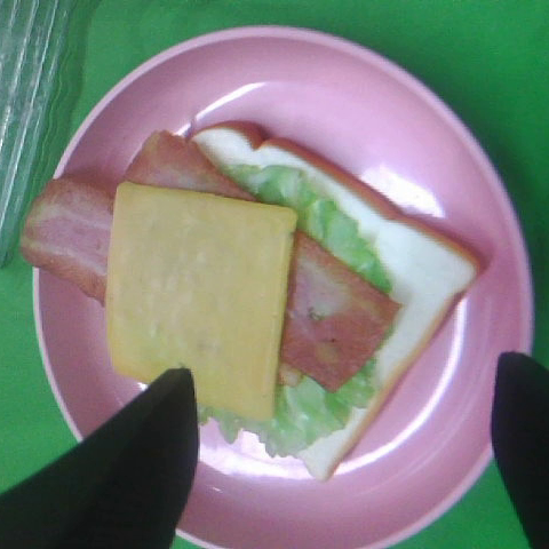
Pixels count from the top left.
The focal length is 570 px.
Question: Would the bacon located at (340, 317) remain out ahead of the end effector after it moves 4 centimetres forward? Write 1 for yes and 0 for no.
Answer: 1

